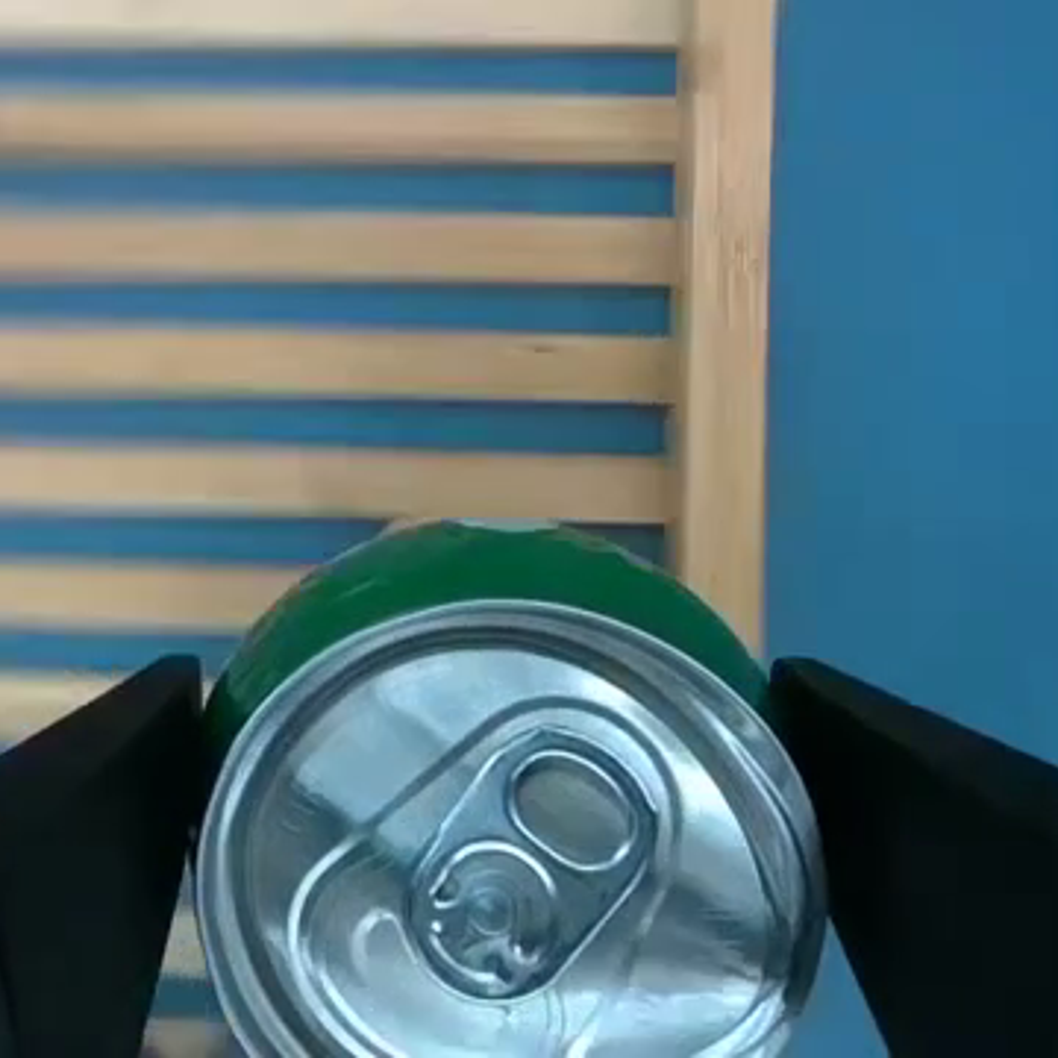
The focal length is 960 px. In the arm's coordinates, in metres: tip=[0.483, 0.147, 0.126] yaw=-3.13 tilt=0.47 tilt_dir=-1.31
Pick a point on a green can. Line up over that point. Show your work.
Green can: pixel (512, 839)
Spot straight below the gripper: (490, 705)
Offset right in the image: about 0.003 m
Offset up in the image: about -0.011 m
Image right, in the arm's axes = (cos(yaw), sin(yaw)) = (cos(-3.13), sin(-3.13)) = (-1.000, -0.012)
Image up, in the arm's axes = (-sin(yaw), cos(yaw)) = (0.012, -1.000)
Move = offset right * image right + offset up * image up = 0.003 * (-1.000, -0.012) + (-0.011) * (0.012, -1.000) = (-0.003, 0.011) m
Target = tip + move = (0.483, 0.147) + (-0.003, 0.011) = (0.480, 0.158) m
Length of the move = sqrt((-0.003)^2 + 0.011^2) = 0.011 m
Lined up already (within 0.02 m)? 0.011 < 0.02, so yes
